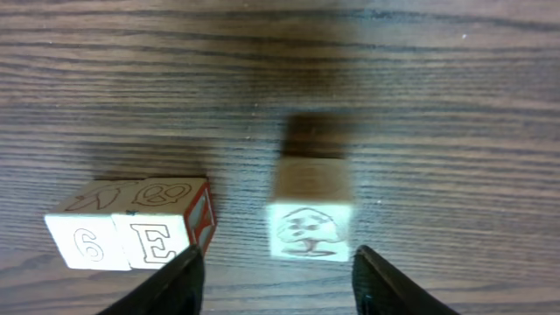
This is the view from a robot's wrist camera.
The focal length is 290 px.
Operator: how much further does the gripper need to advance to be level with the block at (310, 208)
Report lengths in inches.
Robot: 0.4in forward.
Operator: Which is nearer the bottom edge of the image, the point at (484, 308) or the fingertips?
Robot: The point at (484, 308) is nearer the bottom of the image than the fingertips.
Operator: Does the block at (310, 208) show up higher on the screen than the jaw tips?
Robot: Yes.
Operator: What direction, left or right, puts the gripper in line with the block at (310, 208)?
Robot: Right, as far as I can tell.
